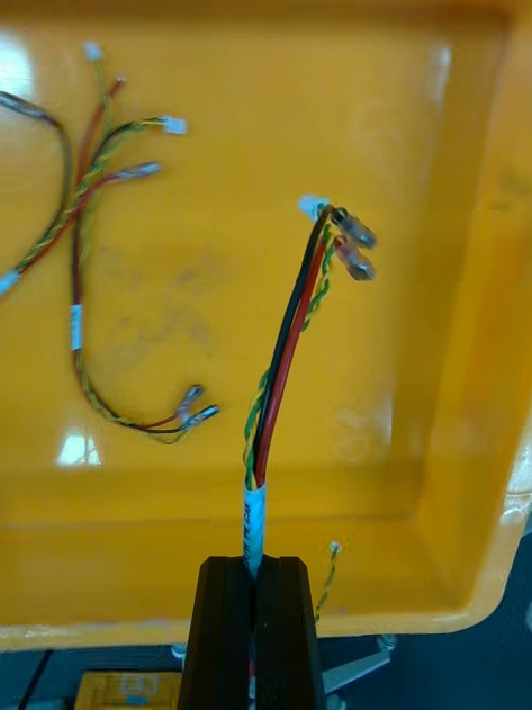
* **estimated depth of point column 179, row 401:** 24.2 cm
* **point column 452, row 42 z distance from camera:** 18.5 cm
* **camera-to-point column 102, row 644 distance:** 22.0 cm
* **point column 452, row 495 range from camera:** 24.6 cm
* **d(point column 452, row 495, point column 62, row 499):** 22.6 cm
